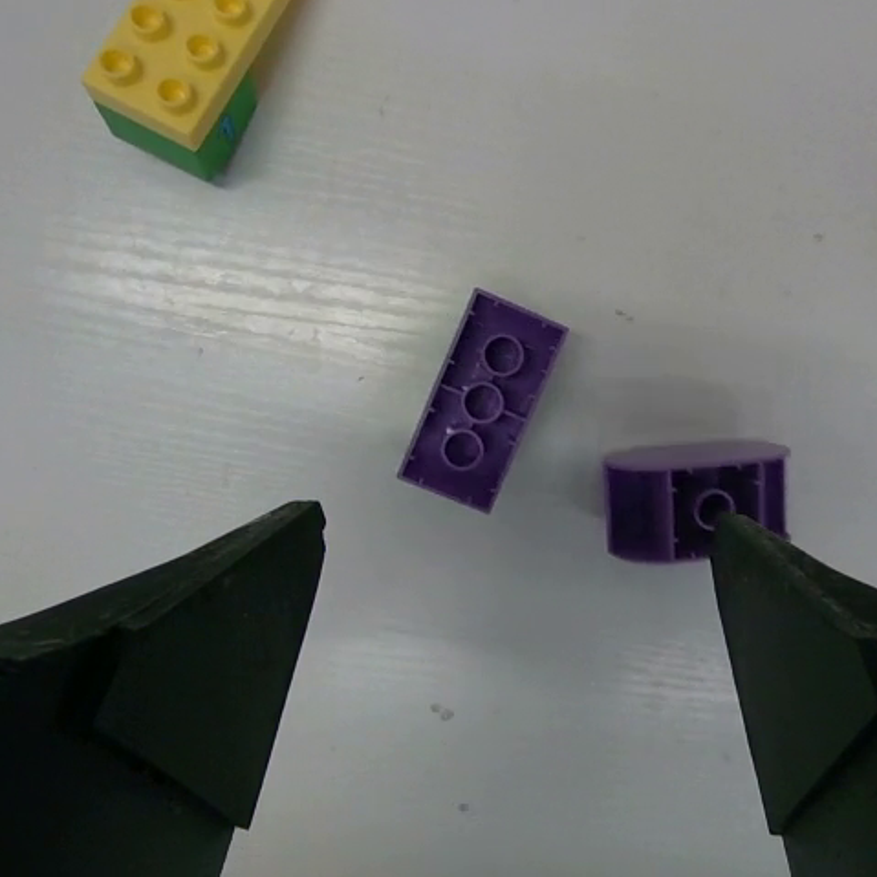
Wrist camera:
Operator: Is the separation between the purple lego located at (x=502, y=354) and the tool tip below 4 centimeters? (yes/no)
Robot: No
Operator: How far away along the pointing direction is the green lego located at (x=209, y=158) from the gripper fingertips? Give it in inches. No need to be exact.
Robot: Around 5 inches forward.
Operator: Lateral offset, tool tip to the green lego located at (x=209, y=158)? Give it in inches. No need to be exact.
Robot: 4 inches left to line up with the green lego located at (x=209, y=158).
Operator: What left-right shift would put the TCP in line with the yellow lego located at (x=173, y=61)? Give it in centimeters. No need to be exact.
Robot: Roughly 10 centimeters left.
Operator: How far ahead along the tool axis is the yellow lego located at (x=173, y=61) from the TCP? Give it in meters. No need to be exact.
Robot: Close to 0.13 meters.
